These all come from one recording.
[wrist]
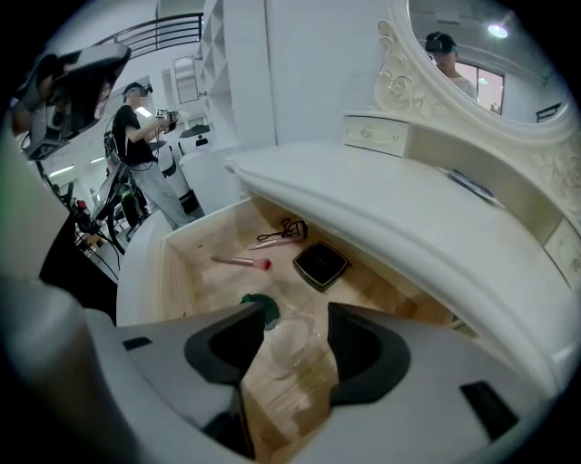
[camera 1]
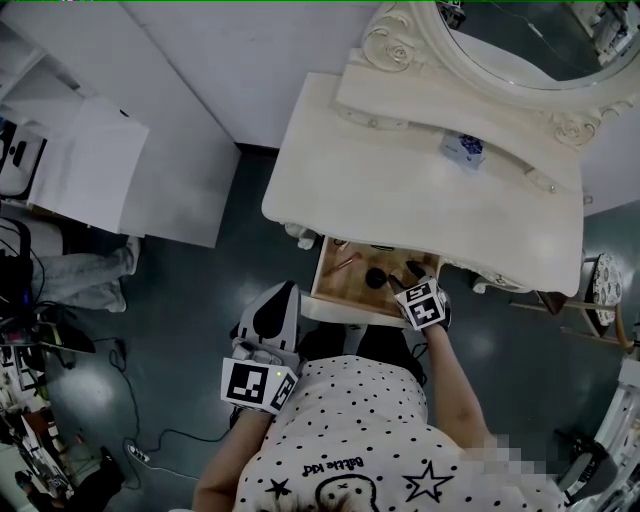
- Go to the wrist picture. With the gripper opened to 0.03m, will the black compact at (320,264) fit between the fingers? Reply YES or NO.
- NO
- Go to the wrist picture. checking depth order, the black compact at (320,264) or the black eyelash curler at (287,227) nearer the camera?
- the black compact
